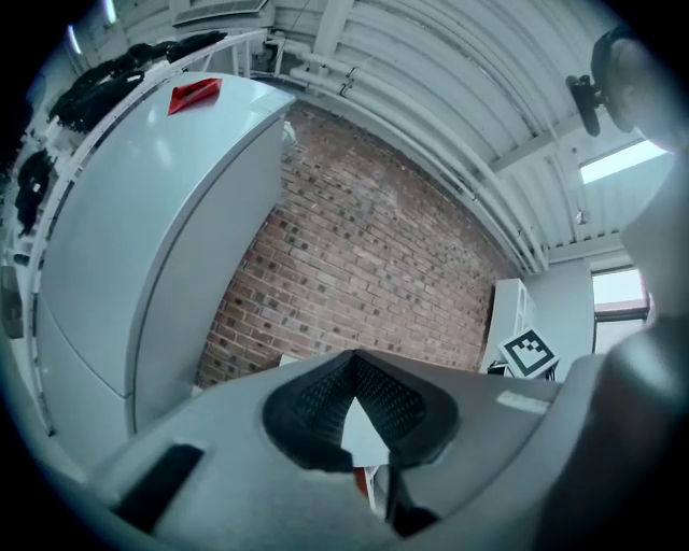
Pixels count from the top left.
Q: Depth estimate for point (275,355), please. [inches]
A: 29.6 inches
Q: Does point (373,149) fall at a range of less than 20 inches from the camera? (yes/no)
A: no
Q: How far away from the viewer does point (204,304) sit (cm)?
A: 47.3 centimetres
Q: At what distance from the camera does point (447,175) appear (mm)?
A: 1384 millimetres
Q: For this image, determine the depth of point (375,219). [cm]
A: 106.4 centimetres
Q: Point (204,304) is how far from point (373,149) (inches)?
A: 60.2 inches
